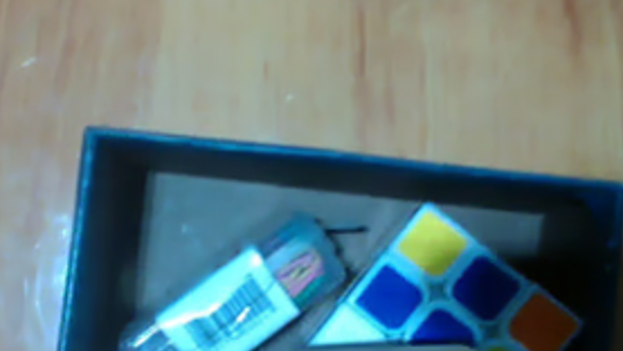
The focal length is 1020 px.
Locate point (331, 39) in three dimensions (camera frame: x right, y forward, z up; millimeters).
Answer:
(7, 356, 47)

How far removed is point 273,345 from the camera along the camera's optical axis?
1.112 ft

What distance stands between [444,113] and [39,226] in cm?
14.4

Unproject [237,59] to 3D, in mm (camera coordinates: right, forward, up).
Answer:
(-26, 354, 40)

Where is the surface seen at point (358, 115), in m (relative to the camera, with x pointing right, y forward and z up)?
(0.016, 0.353, 0.020)

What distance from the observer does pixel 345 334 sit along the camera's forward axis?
0.939 feet

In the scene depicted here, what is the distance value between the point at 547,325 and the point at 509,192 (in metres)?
0.04

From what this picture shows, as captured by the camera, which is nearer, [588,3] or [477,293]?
[477,293]

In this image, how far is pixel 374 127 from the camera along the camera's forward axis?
0.35 m

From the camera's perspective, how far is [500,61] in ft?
1.18

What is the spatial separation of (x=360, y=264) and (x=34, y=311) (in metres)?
0.11

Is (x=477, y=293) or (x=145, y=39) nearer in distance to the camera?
(x=477, y=293)

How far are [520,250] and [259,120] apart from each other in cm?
9.8

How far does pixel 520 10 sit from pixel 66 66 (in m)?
0.16

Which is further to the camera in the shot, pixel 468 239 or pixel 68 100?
pixel 68 100

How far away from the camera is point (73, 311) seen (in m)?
0.27

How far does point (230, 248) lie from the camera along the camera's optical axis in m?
0.34

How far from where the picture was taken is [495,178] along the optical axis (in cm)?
28.1

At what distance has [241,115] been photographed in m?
0.35

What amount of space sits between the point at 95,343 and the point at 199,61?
10.8cm

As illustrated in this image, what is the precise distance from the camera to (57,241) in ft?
1.13
